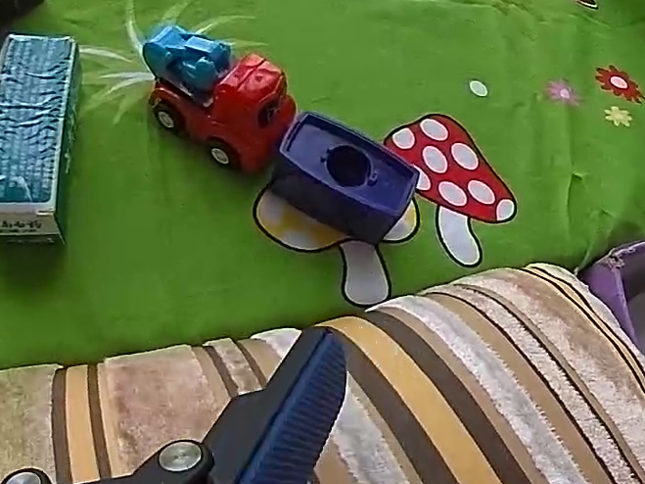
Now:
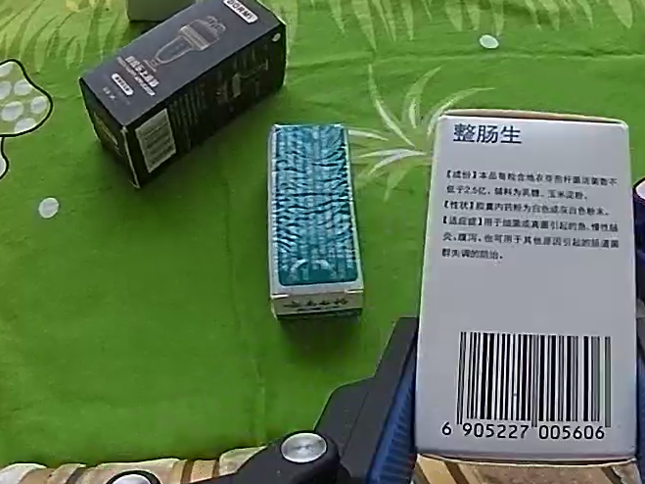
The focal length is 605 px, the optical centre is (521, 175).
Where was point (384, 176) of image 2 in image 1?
[118, 99]
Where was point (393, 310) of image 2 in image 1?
[95, 240]
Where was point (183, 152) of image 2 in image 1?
out of view
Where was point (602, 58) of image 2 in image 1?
out of view
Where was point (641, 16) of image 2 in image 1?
out of view
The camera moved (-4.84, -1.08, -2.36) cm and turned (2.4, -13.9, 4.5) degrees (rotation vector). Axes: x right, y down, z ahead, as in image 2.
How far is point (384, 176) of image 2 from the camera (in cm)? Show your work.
In image 1: (118, 99)
Lens distortion: too large to triangulate
Depth ≈ 25.0 cm
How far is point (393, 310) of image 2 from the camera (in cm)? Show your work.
In image 1: (95, 240)
Lens distortion: too large to triangulate
Depth ≈ 21.7 cm
